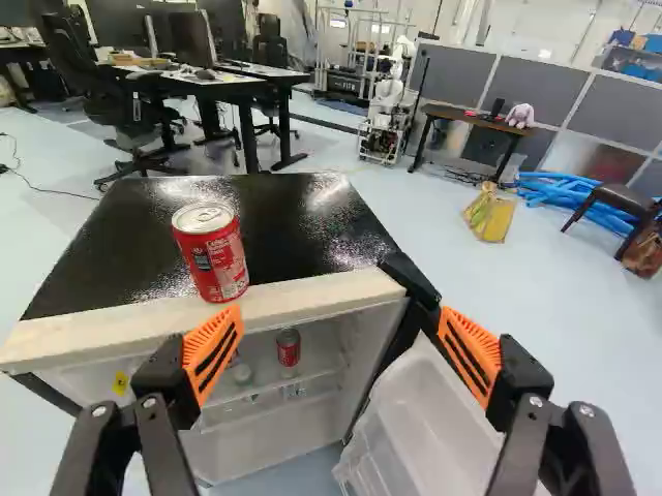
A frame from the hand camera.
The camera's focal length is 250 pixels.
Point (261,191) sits 51 centimeters from the camera.
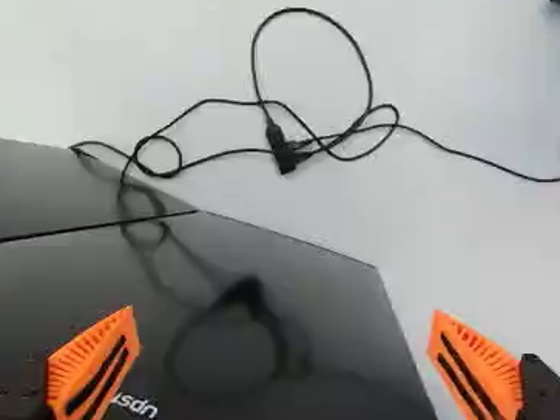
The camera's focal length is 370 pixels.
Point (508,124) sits 86 centimeters from the camera.
